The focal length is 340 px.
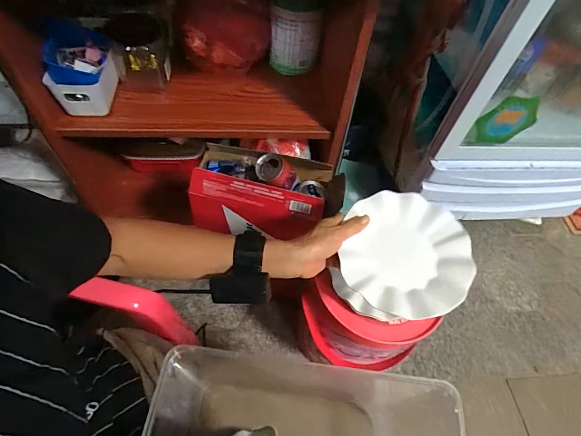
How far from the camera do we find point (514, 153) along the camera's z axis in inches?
35.52

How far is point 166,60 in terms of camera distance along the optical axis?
72.3 cm

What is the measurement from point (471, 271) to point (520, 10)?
49.7 centimetres

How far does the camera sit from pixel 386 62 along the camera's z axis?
1.115 m

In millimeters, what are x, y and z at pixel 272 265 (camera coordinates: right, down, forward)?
(-22, 59, 430)

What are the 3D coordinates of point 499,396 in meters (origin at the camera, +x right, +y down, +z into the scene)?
(0.546, 0.465, 0.896)

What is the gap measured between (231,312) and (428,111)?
764 mm

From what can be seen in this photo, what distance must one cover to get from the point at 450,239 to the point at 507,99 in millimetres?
470

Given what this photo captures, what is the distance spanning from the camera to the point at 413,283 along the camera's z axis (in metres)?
0.474

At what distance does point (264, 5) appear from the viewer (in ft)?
2.323

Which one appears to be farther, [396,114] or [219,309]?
[396,114]

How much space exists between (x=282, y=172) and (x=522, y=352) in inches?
34.59

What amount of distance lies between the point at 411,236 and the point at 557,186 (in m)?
0.783

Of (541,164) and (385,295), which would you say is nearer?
(385,295)

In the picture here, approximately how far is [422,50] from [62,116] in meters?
0.880

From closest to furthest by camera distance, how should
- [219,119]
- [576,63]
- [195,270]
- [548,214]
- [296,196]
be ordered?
[195,270]
[296,196]
[219,119]
[576,63]
[548,214]

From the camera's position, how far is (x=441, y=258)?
491mm

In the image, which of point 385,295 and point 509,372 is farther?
point 509,372

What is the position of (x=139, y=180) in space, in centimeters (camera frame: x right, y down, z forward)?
(-46.1, -11.4, 104.7)

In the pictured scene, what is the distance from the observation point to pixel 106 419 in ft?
1.179

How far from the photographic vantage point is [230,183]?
0.628 metres

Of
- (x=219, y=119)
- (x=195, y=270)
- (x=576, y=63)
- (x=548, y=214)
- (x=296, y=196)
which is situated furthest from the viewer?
(x=548, y=214)

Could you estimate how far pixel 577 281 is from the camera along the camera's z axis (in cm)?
109.4
